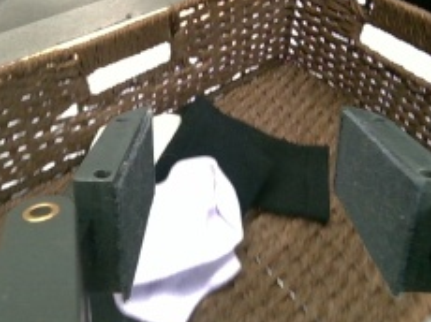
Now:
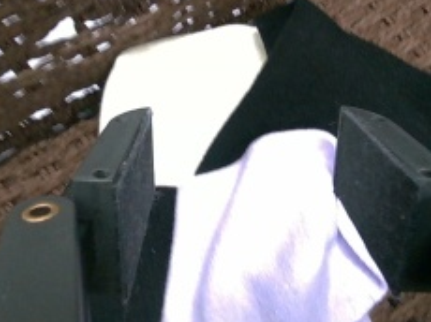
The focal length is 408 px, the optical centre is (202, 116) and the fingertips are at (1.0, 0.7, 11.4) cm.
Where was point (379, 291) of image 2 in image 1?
[237, 241]
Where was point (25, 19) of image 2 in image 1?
[53, 103]
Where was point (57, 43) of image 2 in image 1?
[67, 118]
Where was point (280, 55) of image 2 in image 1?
[186, 120]
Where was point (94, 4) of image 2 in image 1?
[89, 98]
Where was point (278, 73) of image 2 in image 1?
[185, 129]
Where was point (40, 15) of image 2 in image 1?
[61, 101]
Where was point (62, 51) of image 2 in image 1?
[69, 122]
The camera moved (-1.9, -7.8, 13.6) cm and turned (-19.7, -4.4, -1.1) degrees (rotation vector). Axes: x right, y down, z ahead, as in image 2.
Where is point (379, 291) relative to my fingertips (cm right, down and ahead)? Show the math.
In image 1: (237, 241)
Lens distortion: small
With the camera's turn undone = (237, 241) rotated by (19.7, 4.4, 1.1) degrees = (266, 98)
Disparity in y = 98 - 291 = -193 px
Pixels from centre = 98 - 116 = -18 px
Depth = (focal length * move down - pixels from centre * move ahead) / disparity = (408 * (-7.8) - (-18) * 13.6) / (-193) = (-3182.4 - (-244.8)) / (-193) = -2937.6 / (-193) = 15.2 cm
Right of the camera = (x - centre x) * depth / focal length = (379 - 202) * 15.2 / 408 = 6.6 cm
Down from the camera = (y - centre y) * depth / focal length = (291 - 116) * 15.2 / 408 = 6.5 cm
From the fingertips = (right, down, depth) - fingertips = (6.6, 6.5, 15.2) - (1.0, 0.7, 11.4) = (5.6, 5.8, 3.8) cm
Between the fingers? no
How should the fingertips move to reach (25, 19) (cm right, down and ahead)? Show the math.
In image 1: (53, 103)
Lens distortion: small
With the camera's turn undone = (53, 103) rotated by (19.7, 4.4, 1.1) degrees = (80, -45)
Disparity in y = -45 - 19 = -64 px
Pixels from centre = -45 - 116 = -161 px
Depth = (focal length * move down - pixels from centre * move ahead) / disparity = (408 * (-7.8) - (-161) * 13.6) / (-64) = (-3182.4 - (-2189.6)) / (-64) = -992.8 / (-64) = 15.5 cm
Right of the camera = (x - centre x) * depth / focal length = (25 - 202) * 15.5 / 408 = -6.7 cm
Down from the camera = (y - centre y) * depth / focal length = (19 - 116) * 15.5 / 408 = -3.7 cm
From the fingertips = (right, down, depth) - fingertips = (-6.7, -3.7, 15.5) - (1.0, 0.7, 11.4) = (-7.7, -4.4, 4.1) cm
Between the fingers? no
